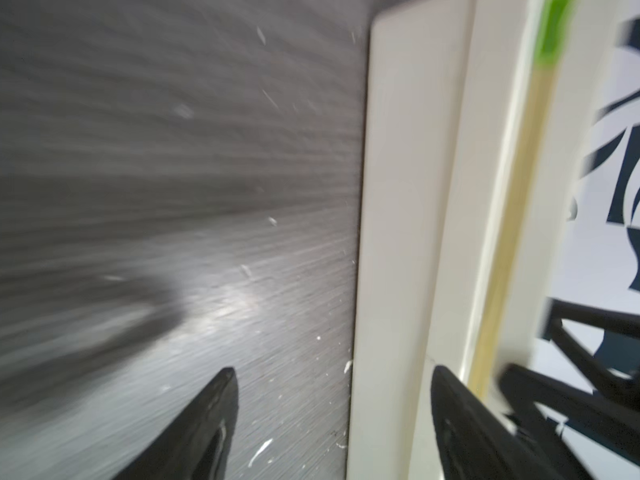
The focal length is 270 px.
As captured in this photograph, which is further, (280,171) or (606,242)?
(606,242)

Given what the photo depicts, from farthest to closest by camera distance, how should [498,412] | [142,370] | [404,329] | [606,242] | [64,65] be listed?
1. [606,242]
2. [404,329]
3. [498,412]
4. [142,370]
5. [64,65]

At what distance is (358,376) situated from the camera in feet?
0.642

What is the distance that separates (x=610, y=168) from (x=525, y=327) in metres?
0.583

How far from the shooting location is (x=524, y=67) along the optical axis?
89 mm

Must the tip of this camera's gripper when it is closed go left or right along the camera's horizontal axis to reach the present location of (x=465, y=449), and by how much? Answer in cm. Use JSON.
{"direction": "right", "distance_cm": 3.7}

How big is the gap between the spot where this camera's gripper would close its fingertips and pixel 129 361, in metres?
0.070

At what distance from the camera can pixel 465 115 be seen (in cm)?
10.7

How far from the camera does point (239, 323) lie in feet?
0.413

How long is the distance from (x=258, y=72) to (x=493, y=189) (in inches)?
3.98

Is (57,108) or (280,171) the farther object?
(280,171)

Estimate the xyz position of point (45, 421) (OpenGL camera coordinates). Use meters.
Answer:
(-0.083, -0.051, -0.085)

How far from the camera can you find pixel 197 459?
73 mm

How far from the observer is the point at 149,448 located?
0.063 metres

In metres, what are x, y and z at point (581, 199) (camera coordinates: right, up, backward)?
(0.507, 0.074, -0.503)

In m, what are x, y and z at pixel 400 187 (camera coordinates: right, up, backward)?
(0.043, 0.026, -0.140)

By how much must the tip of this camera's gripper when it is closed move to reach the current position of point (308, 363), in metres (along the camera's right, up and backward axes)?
(-0.009, -0.023, -0.071)

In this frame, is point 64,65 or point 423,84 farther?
point 423,84

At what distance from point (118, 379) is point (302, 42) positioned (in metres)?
0.141

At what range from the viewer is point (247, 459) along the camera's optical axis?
15.0 cm

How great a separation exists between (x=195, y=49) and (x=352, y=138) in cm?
8.5

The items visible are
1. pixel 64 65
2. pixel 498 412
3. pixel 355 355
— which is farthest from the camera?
pixel 355 355

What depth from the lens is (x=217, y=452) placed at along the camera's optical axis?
0.084m

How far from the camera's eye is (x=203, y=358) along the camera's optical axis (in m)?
0.117

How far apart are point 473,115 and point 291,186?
3.21 inches

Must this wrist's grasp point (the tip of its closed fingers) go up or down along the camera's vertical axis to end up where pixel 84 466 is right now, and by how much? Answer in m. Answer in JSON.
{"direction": "down", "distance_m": 0.024}

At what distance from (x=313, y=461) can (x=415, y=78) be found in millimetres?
237
